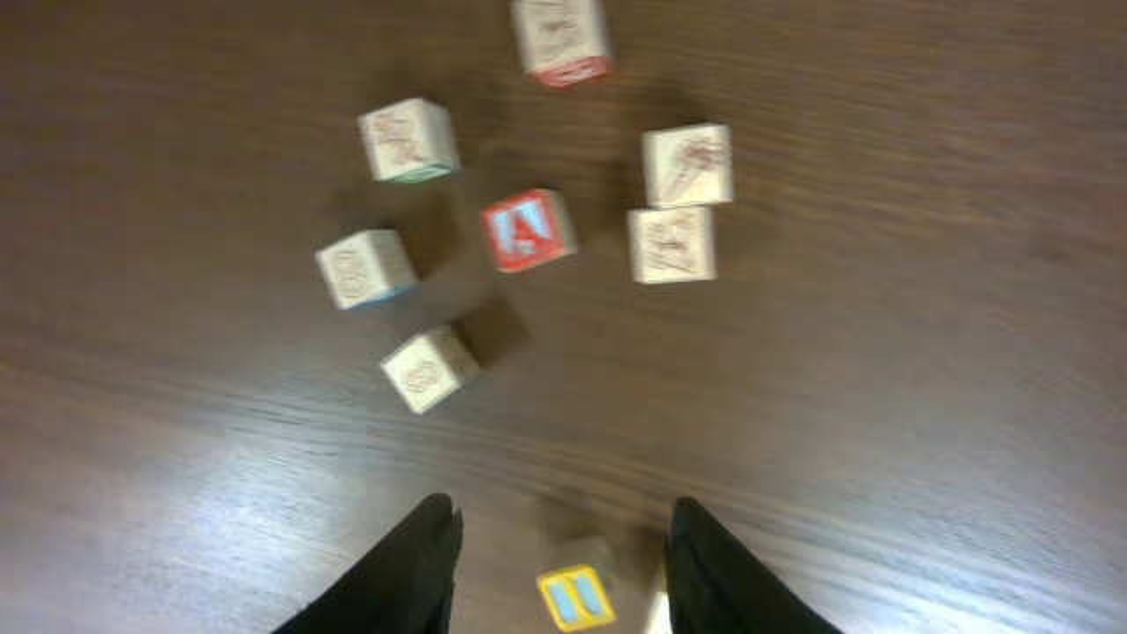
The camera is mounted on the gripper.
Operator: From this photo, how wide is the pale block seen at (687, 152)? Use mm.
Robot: 34 millimeters or so.
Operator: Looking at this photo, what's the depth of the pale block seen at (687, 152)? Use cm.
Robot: Roughly 23.1 centimeters from the viewpoint.
